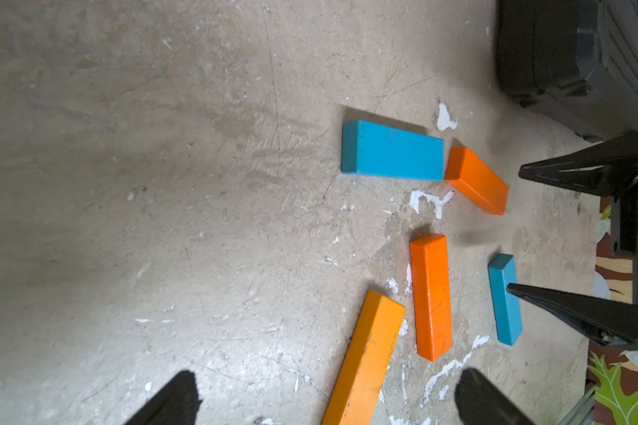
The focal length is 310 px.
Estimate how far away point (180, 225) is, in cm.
13.9
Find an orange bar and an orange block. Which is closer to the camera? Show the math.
Orange bar: at (429, 256), depth: about 23.3 cm
Orange block: at (351, 402), depth: about 19.0 cm
Depths: 19.0 < 23.3
Closer to the camera: orange block
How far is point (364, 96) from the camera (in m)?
0.203
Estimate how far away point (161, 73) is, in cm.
13.1
